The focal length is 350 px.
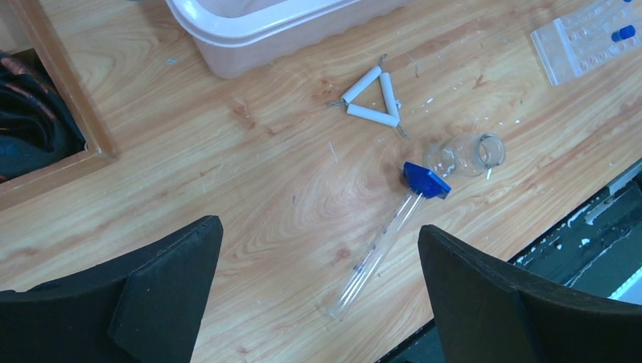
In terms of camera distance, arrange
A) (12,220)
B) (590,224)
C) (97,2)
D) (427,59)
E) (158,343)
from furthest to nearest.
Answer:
(590,224), (427,59), (97,2), (12,220), (158,343)

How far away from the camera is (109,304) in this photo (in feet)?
0.238

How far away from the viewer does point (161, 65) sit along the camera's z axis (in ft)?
1.039

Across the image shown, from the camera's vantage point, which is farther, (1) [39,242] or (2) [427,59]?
(2) [427,59]

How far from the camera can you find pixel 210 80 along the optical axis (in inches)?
12.93

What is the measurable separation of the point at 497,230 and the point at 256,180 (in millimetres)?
288

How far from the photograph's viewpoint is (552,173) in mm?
440

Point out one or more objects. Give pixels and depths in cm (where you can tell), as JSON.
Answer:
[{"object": "tiny beaker", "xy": [466, 156]}, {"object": "wooden table", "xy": [239, 173], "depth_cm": 33.0}]

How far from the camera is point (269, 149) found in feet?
1.115

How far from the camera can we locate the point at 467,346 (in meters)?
0.098

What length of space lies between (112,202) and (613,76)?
0.640 m

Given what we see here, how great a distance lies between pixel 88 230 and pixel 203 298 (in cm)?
22.3

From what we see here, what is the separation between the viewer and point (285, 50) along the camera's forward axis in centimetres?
31.8

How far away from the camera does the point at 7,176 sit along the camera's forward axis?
23.7 cm

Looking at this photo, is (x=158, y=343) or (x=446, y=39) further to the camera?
(x=446, y=39)

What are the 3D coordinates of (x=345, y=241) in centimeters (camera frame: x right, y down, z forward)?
(2.5, 6.2, 35.5)

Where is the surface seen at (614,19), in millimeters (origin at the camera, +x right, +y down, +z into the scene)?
(364, -201, 430)

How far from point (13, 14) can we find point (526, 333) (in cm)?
40.2
